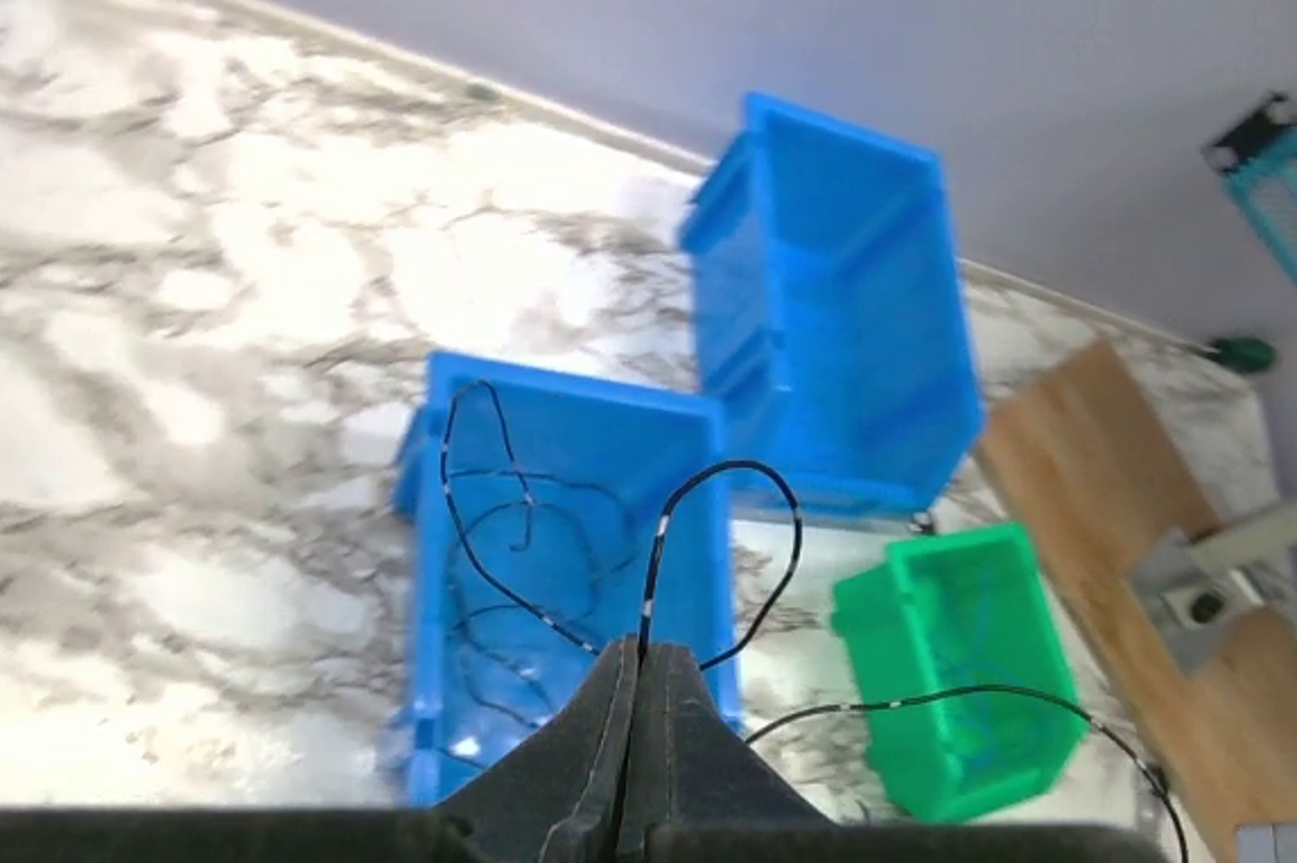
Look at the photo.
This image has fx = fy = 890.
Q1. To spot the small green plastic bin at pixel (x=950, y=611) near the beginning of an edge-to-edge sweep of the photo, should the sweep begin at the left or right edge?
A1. Right.

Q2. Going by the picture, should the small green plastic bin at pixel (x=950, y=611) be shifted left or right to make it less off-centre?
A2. Left.

